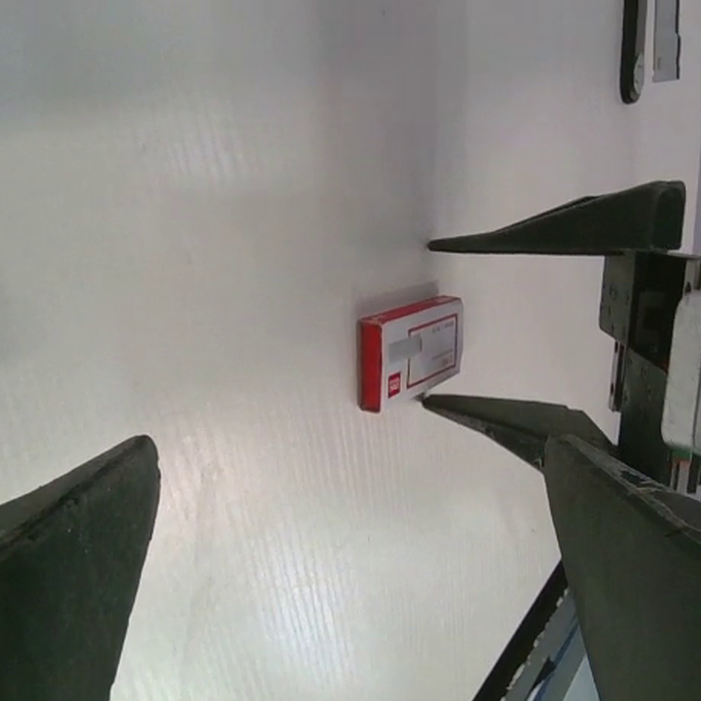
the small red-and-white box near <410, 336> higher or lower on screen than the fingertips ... higher
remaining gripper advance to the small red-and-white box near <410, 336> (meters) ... 0.111
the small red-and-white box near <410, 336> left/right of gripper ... right
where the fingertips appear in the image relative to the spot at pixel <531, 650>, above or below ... above
